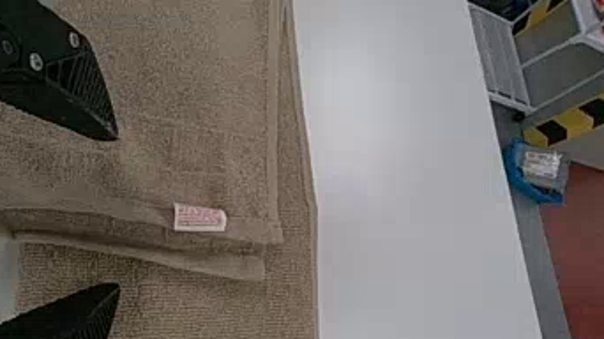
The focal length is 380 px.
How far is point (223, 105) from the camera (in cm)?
25.0
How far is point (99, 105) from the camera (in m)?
0.17
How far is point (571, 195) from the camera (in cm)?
197.2
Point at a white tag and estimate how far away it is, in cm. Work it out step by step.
Location: (200, 218)
Opposite edges: (176, 216), (227, 222)
Span in the image = √((227 - 176)² + (222 - 216)²) = 51 px
Real span ≈ 2.9 cm
Distance from the camera = focal length · real span / span in the image = 380 · 2.9 / 51 = 21.6 cm
